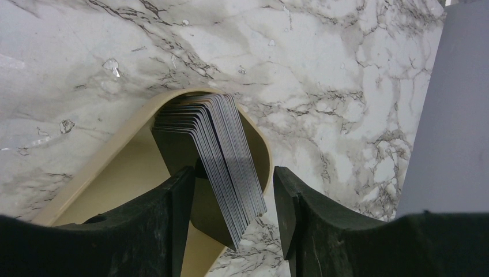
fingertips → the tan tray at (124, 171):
7.9 cm
